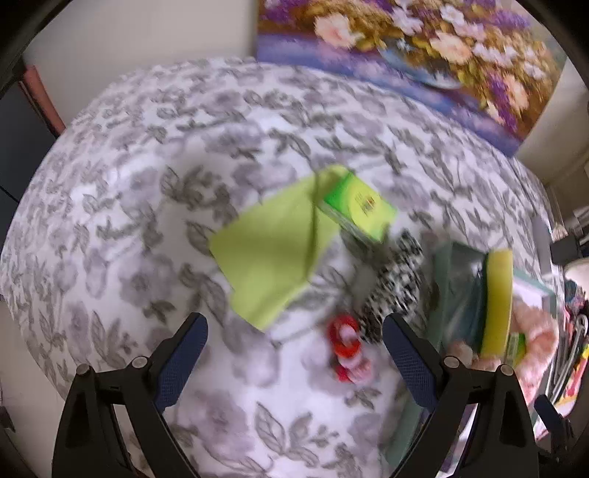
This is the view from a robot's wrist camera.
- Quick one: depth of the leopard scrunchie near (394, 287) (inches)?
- approximately 5.9 in
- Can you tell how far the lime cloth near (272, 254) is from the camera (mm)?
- approximately 202 mm
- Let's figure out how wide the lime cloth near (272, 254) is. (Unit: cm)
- approximately 8.3 cm
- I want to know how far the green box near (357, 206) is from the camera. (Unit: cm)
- approximately 19.3 cm
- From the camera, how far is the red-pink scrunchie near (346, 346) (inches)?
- approximately 6.1 in
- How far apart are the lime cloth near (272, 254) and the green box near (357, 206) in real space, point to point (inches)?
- approximately 3.4 in
